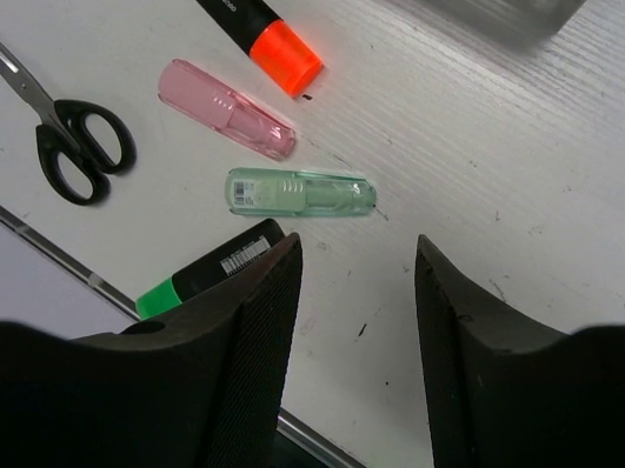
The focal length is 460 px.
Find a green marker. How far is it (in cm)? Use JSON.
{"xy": [254, 191], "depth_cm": 25.8}
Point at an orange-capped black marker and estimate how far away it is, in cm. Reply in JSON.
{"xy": [257, 29], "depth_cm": 24.3}
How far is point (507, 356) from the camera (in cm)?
4.4
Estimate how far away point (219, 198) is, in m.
0.278
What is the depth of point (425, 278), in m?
0.114
